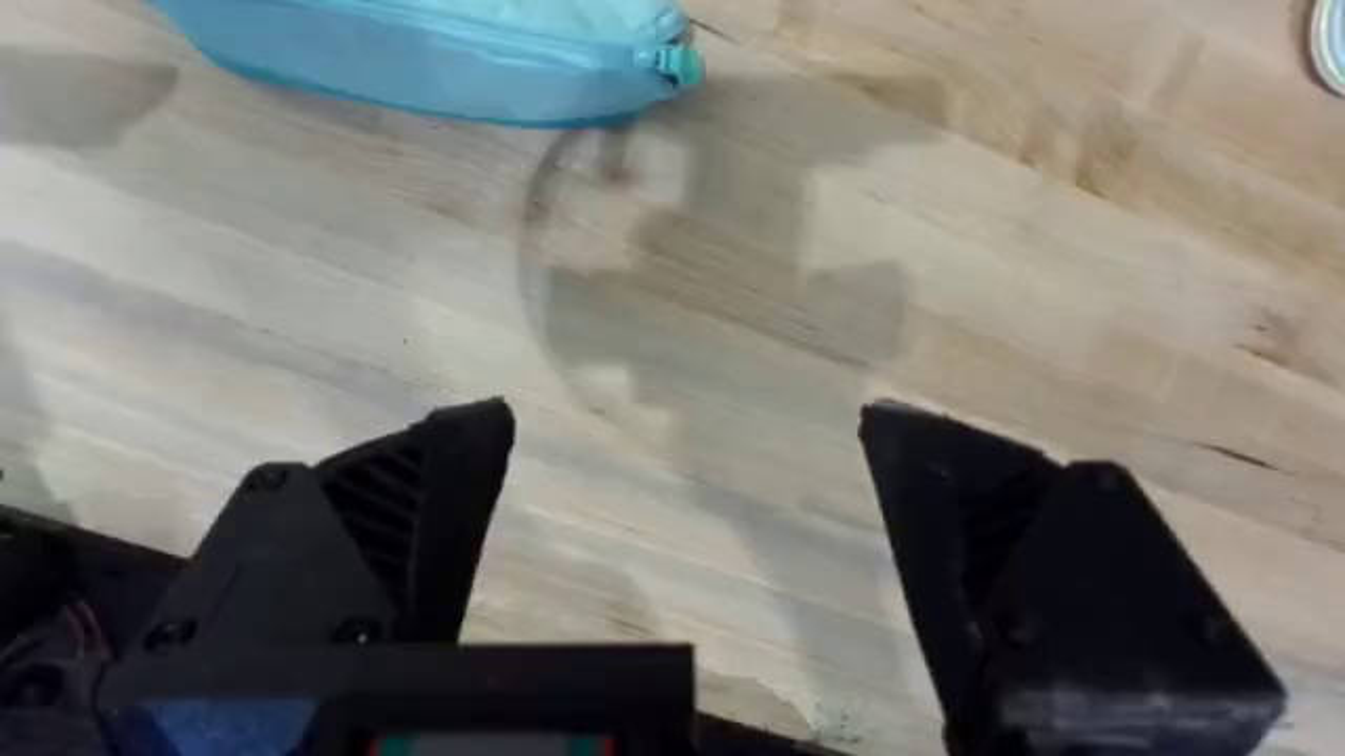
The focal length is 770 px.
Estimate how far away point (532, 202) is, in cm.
40.3
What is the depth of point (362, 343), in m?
0.418
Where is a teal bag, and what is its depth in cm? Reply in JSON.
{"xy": [557, 64], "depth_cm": 31.6}
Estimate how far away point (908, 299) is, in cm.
42.8
